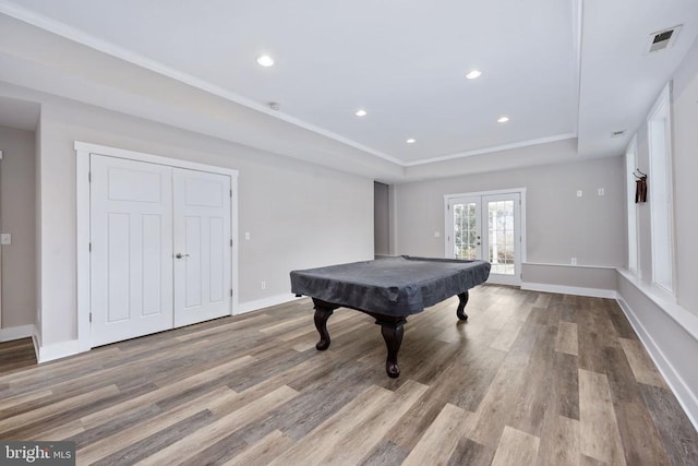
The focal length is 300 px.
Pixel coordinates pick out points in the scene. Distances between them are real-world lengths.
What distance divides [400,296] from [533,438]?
108cm

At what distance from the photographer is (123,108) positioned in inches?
121

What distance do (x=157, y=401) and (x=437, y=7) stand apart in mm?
3425

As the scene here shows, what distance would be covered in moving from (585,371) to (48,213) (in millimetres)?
4982

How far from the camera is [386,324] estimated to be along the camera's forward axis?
96.1 inches

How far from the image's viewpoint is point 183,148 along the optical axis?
147 inches

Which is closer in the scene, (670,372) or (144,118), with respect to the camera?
(670,372)

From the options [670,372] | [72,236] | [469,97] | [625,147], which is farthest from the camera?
[625,147]

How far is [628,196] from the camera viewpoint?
4605mm

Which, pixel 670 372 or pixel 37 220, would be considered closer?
pixel 670 372

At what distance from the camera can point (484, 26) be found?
2.30 metres

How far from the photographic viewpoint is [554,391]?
215 centimetres

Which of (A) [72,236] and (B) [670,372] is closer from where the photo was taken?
(B) [670,372]

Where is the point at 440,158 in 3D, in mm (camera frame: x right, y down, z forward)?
(1950, -1588, 6348)

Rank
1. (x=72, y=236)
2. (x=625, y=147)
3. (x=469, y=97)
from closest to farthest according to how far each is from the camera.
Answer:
(x=72, y=236) < (x=469, y=97) < (x=625, y=147)

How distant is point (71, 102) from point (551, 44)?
4452mm

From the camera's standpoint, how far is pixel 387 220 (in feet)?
26.7

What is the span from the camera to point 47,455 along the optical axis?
1.59 meters

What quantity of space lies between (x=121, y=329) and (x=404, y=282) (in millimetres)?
3110

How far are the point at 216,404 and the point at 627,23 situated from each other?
12.0ft

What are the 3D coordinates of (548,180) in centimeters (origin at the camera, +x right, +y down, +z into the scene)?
(385, -101, 573)

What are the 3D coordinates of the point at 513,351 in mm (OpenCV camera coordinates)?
(1577, 1142, 2848)

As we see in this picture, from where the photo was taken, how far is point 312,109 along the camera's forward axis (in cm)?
384
